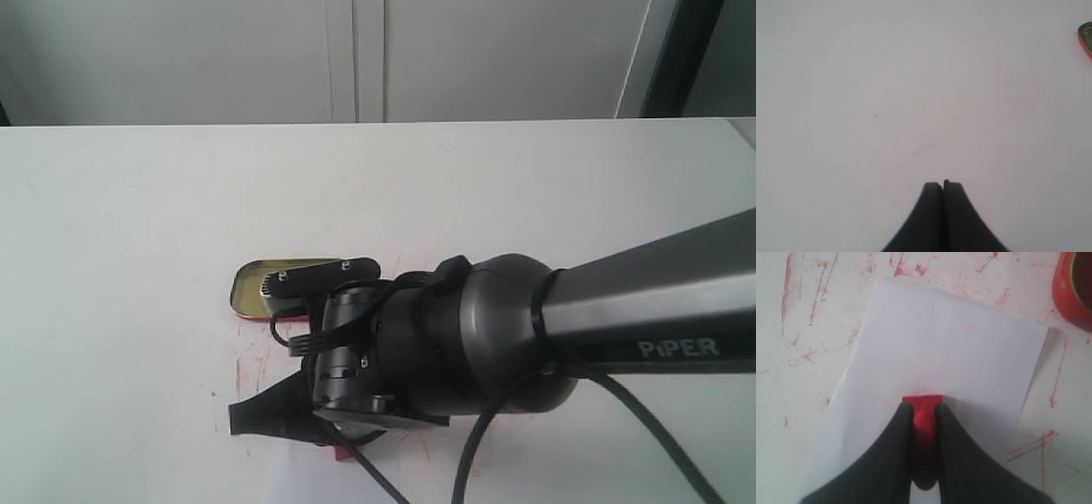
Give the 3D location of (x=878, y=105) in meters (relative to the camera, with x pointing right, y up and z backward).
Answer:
(-0.049, 0.022, -0.365)

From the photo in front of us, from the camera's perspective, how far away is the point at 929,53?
0.427m

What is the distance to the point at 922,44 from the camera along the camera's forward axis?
44.0 centimetres

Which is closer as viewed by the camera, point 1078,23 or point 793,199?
point 793,199

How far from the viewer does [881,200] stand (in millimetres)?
279

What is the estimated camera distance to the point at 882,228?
26.1 cm

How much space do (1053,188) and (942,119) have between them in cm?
12.4

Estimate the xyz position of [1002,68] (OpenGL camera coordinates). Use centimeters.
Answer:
(9.3, 6.8, -39.3)

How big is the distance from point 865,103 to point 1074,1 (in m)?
0.345

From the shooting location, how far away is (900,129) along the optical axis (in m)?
0.337

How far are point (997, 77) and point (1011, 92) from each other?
0.029 meters

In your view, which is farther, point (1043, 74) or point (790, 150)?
point (1043, 74)

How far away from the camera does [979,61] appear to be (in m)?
0.408

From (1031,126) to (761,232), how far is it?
9.80 inches

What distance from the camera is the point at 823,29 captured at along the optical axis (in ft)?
1.601

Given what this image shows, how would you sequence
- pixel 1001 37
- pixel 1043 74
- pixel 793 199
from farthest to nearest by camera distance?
pixel 1001 37 → pixel 1043 74 → pixel 793 199

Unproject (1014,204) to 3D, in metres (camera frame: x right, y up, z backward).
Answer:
(0.071, -0.061, -0.264)

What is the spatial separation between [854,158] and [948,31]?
23.6 cm

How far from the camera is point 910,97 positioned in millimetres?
371

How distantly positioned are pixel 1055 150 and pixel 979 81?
0.120 metres

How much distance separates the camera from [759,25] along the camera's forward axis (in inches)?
20.04

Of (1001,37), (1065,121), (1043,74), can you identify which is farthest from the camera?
(1001,37)

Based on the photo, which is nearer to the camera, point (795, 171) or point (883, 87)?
point (795, 171)
